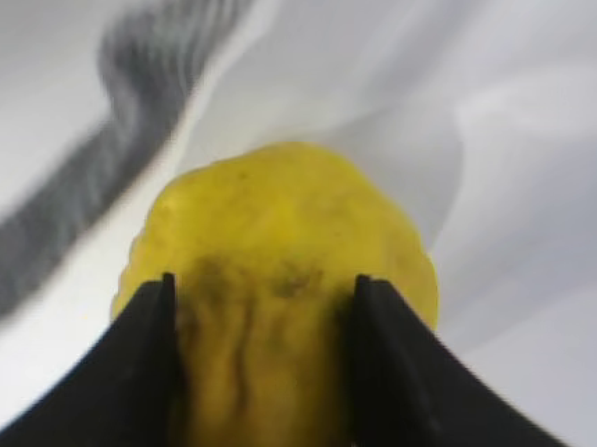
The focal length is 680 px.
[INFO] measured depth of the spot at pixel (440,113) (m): 0.175
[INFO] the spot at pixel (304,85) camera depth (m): 0.173
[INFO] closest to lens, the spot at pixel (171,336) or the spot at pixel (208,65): spot at pixel (171,336)
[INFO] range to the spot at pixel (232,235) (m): 0.119
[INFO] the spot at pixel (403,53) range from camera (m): 0.171
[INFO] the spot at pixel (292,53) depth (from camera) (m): 0.171
